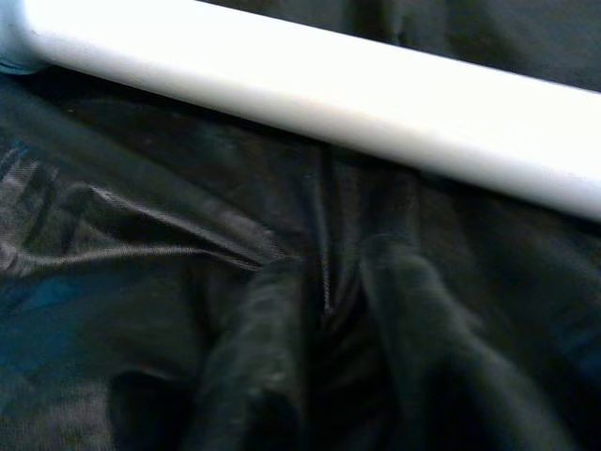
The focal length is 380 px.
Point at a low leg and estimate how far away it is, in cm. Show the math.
Pixel: (376, 95)
Edges: (295, 133), (321, 29)
Size in pixels = sqrt((321 - 295)**2 + (133 - 29)**2) = 107 px
Actual size ~ 2.5 cm
Distance from the camera = focal length * actual size / size in pixels = 380 * 2.5 / 107 = 8.9 cm
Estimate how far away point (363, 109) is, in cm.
8.6
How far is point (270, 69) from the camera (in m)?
0.088
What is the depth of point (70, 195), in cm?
10.2
